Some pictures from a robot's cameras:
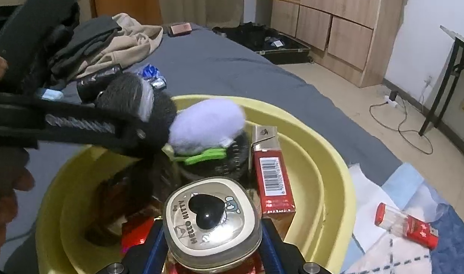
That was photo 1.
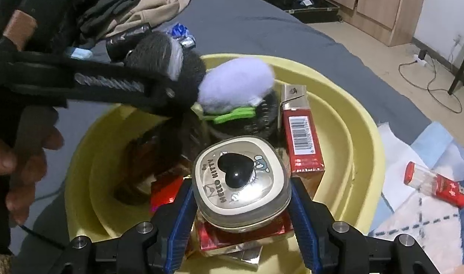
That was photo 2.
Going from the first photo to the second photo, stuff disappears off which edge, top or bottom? Top.
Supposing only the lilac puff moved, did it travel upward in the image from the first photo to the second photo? Yes.
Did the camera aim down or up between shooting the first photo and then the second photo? Down.
